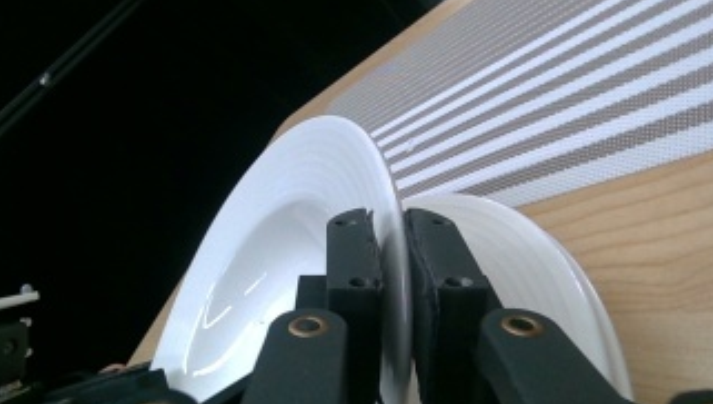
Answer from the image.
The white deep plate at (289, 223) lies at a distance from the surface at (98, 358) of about fifty-two inches.
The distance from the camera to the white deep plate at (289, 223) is eight inches.
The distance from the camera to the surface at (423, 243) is four inches.
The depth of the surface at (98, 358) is fifty inches.
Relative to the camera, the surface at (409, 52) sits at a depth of twenty-one inches.
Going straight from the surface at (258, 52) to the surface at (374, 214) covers sixty-one inches.
